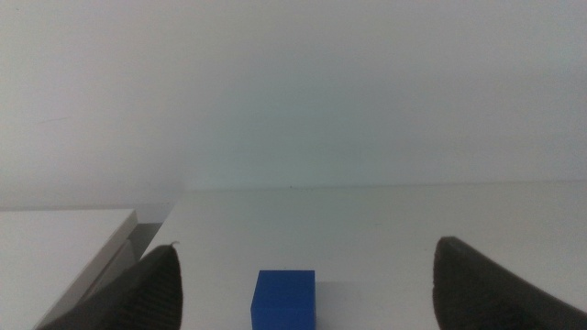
1. From this vantage point, how far off is the blue cube at column 283, row 298 (centimetres)? Don't use digits.
Thirty-five centimetres.
2. Of the two, point column 177, row 189 and point column 101, row 266, which one is farther back?
Point column 177, row 189.
3. I'm trying to figure out if point column 256, row 214 or point column 165, row 261 is closer to the camera. Which?
Point column 165, row 261.
